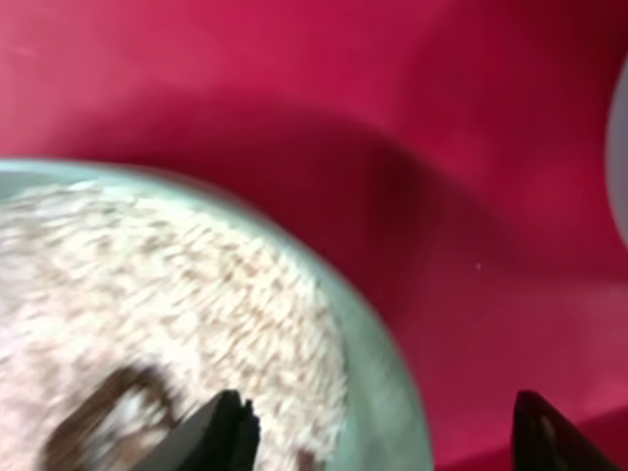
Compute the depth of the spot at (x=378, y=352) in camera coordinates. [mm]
118 millimeters
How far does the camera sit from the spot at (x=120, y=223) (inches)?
4.6 inches
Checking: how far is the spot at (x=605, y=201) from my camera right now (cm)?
13.5 centimeters
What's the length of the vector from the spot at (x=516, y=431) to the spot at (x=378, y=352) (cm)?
3.5 centimeters
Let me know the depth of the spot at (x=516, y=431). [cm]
8.9 centimeters
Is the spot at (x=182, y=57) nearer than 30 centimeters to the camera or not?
yep
